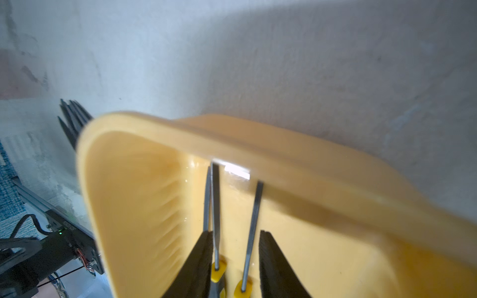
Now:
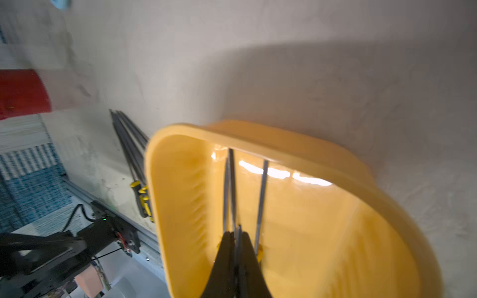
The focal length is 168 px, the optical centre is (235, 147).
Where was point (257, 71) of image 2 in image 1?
[254, 47]
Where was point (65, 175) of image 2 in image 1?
[16, 178]
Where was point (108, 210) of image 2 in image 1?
[67, 221]
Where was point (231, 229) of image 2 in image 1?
[213, 255]
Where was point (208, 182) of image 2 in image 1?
[184, 196]
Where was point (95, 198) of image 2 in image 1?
[52, 206]
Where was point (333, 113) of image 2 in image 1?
[363, 109]
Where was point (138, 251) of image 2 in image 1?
[101, 271]
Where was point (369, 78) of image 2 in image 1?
[426, 56]
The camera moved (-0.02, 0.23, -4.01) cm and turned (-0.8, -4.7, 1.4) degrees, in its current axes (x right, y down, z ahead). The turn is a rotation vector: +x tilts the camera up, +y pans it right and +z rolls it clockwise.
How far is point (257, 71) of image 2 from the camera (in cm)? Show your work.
In image 1: (254, 47)
Lens distortion: small, but non-square pixels can throw off triangulation
Depth by eye ≈ 12.9 cm
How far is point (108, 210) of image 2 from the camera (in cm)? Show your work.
In image 1: (67, 221)
Lens distortion: small
With the camera's turn undone = (67, 221) rotated by (0.8, 4.7, -1.4) degrees = (95, 217)
Disparity in x = 95 − 108 = -13 px
Pixels from centre = 95 − 235 = -140 px
Depth = (focal length × move right − pixels from centre × move ahead) / disparity = (168 × (-0.02) − (-140) × (-4.01)) / (-13) = (-3.36 − 561.4) / (-13) = -564.76 / (-13) = 43.4 cm
